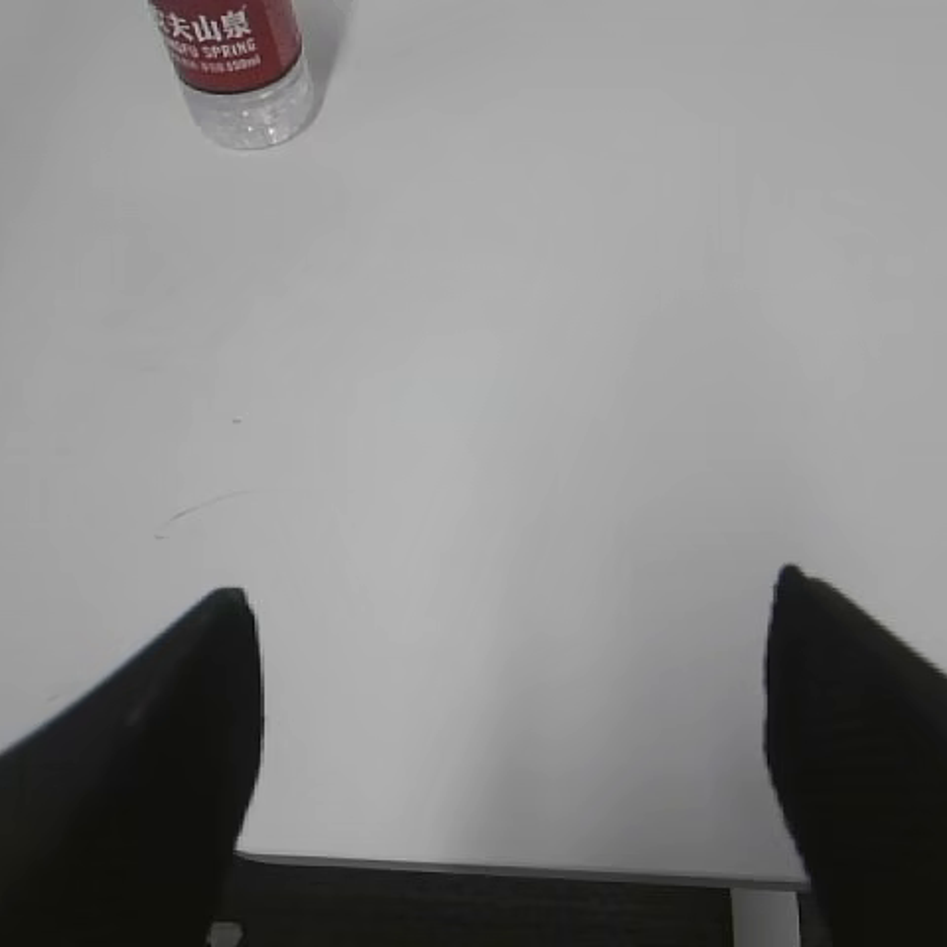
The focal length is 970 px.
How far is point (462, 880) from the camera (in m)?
0.312
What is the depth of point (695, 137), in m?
0.486
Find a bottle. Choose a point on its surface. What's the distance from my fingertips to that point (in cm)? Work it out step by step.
Where the fingertips would meet: pixel (511, 640), depth ≈ 12.1 cm
Bottle: pixel (237, 58), depth ≈ 44.9 cm
Ahead = object depth - fingertip depth = 44.9 - 12.1 = 32.8 cm
Right of the fingertips ≈ -12.9 cm
Down from the fingertips ≈ -20.0 cm
Distance = √(ahead² + right² + down²) = √(32.8² + (-12.9)² + (-20.0)²) = 40.5 cm
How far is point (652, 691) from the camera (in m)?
0.332
